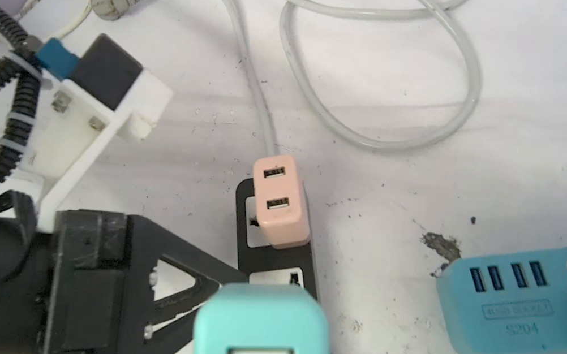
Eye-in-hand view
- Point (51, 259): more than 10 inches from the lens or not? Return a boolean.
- False
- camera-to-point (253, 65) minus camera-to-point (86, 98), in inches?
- Around 7.3 inches deeper.
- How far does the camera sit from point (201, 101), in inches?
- I'd say 13.7 inches.
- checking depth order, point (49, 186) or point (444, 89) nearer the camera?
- Point (49, 186) is nearer.
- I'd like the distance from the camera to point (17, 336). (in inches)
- 5.6 inches or so.
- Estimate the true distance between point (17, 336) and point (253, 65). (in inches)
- Roughly 10.8 inches in a straight line.
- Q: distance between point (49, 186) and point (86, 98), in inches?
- Around 1.7 inches.
